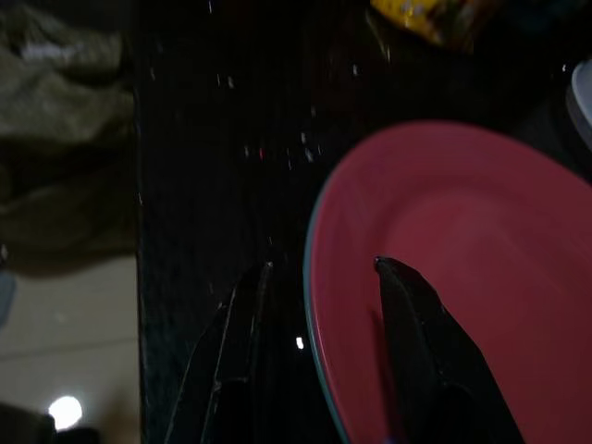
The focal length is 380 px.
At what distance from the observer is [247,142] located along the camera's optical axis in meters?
0.190

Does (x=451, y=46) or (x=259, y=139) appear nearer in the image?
(x=259, y=139)

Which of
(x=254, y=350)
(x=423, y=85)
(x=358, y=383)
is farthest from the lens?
(x=423, y=85)

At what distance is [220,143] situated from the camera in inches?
7.25

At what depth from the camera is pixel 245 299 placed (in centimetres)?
8.9

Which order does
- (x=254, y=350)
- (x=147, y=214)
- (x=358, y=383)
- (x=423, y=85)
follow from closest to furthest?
(x=254, y=350)
(x=358, y=383)
(x=147, y=214)
(x=423, y=85)

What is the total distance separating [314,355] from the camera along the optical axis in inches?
3.91

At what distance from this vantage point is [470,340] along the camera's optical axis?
0.075m

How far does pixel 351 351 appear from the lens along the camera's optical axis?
0.106 metres

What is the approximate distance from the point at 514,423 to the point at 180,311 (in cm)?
10.4

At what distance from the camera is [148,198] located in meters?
0.156

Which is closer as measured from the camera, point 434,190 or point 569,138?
point 434,190

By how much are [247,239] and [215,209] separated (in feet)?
0.064

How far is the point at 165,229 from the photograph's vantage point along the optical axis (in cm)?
14.9

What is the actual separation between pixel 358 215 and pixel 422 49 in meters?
0.215

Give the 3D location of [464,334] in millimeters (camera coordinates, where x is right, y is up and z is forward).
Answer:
(35, -25, 77)

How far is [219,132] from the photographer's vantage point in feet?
0.619

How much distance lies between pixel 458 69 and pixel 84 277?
93.0 cm

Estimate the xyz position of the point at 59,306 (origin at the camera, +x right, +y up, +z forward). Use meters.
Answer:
(-0.552, -0.220, 0.851)

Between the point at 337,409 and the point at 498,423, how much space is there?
0.139ft

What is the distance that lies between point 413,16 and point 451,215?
0.206 meters

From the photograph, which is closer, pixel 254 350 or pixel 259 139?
pixel 254 350

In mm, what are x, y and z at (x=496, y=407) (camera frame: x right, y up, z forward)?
(34, -33, 63)
